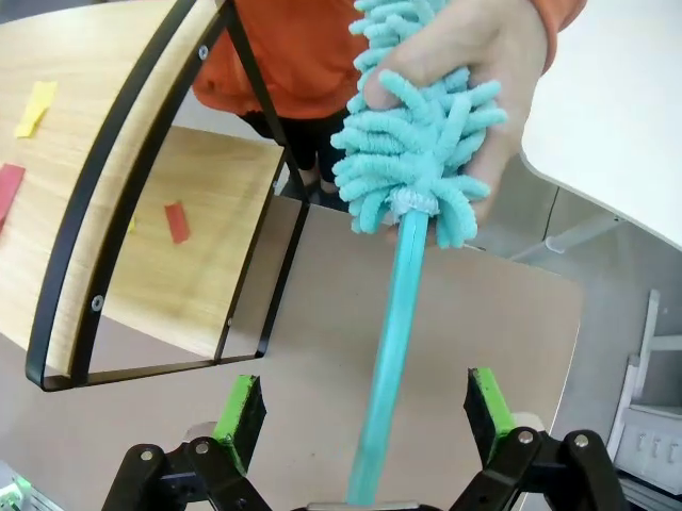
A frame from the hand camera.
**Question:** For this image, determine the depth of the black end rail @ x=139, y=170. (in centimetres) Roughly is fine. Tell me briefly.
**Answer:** About 17 cm.

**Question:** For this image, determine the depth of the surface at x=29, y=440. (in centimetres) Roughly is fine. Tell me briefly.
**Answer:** About 52 cm.

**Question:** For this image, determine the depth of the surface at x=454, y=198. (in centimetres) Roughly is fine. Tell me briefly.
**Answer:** About 13 cm.

